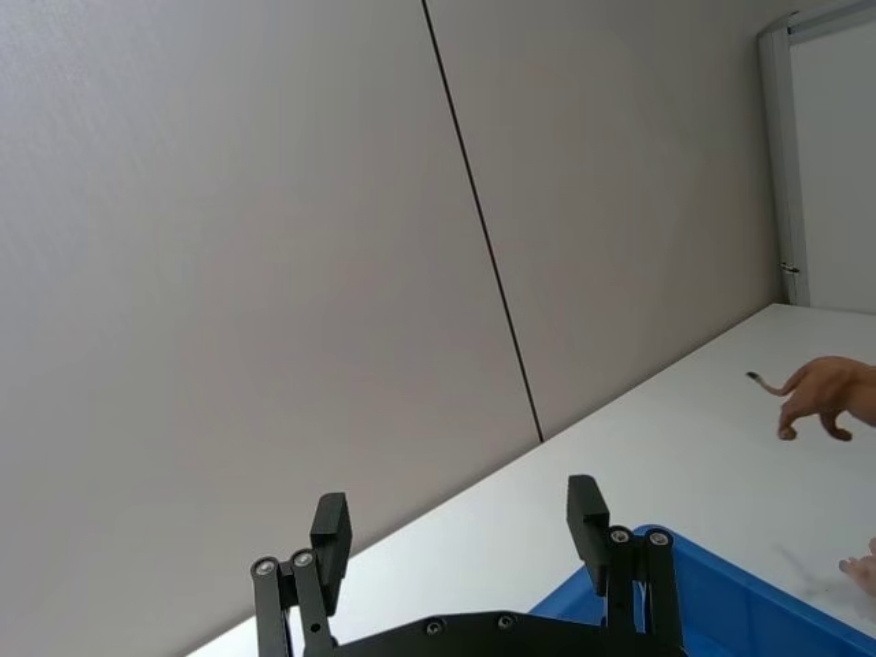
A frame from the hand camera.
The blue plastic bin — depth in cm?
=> 31.0 centimetres
